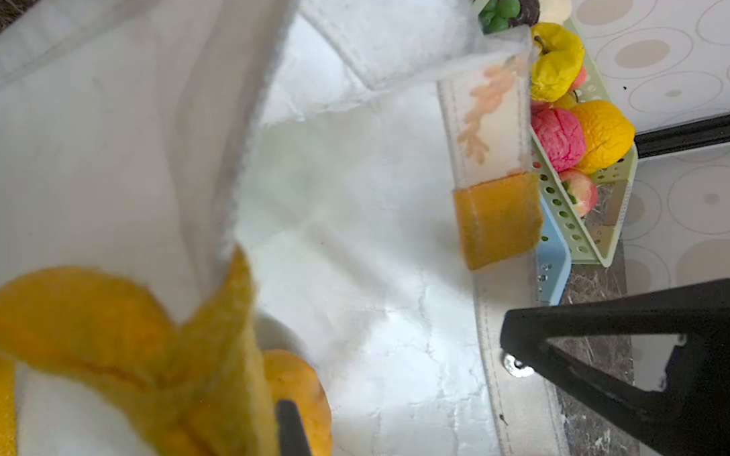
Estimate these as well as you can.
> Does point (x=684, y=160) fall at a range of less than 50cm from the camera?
No
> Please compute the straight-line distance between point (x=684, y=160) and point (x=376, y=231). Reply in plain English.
Somewhere around 84.0cm.
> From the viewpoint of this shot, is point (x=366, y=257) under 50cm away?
Yes
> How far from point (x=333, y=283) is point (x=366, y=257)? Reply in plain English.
The distance is about 2.6cm.
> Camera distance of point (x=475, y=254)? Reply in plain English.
23.1cm or so.
